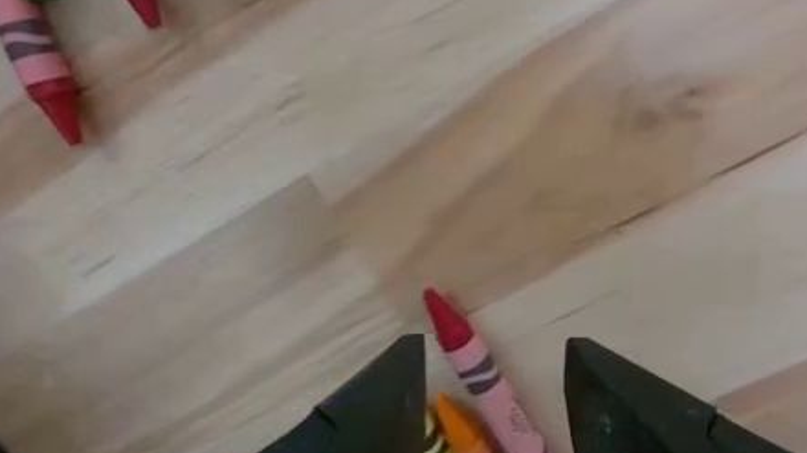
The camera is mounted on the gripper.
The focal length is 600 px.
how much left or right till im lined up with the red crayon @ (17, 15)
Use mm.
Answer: Best guess: 91mm to the left.
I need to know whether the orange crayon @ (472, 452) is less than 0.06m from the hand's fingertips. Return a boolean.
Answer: true
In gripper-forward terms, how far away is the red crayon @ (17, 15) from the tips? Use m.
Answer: 0.023m more.
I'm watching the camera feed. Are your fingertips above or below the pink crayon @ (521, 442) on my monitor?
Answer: In the image, the fingertips are above the pink crayon @ (521, 442).
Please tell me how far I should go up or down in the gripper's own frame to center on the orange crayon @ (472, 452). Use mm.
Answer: Go 31mm down.
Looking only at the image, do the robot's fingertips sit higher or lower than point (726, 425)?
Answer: The robot's fingertips are higher in the image.
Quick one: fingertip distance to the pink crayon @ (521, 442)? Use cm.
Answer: Approximately 3.4cm.
